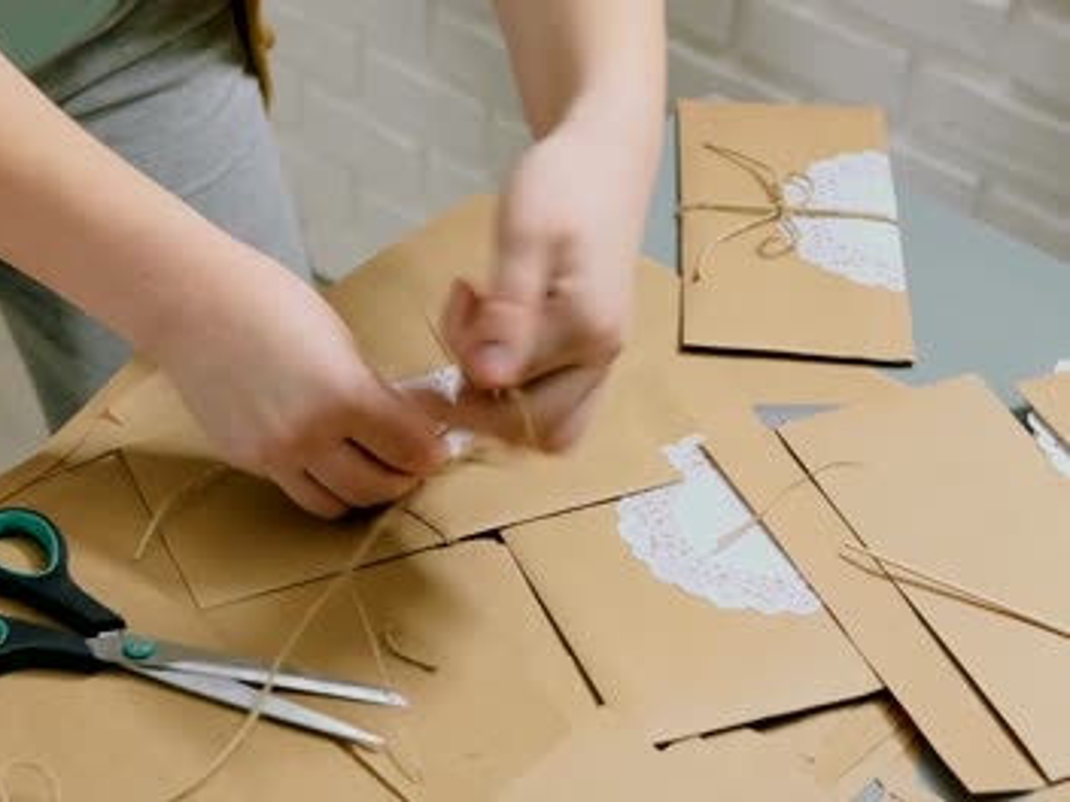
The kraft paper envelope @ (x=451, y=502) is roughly 10.7cm across.
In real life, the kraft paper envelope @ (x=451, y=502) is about 20.4cm long.
